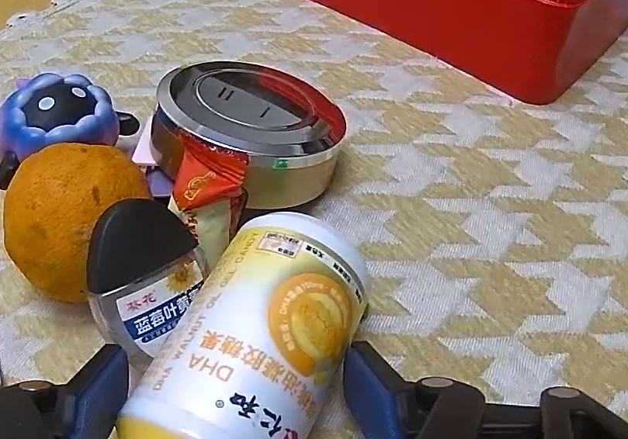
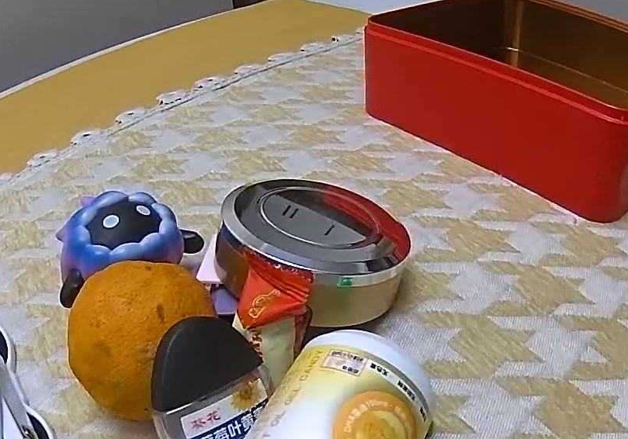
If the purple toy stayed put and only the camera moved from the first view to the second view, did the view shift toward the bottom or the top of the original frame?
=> the top
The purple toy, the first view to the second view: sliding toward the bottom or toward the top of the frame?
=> toward the bottom
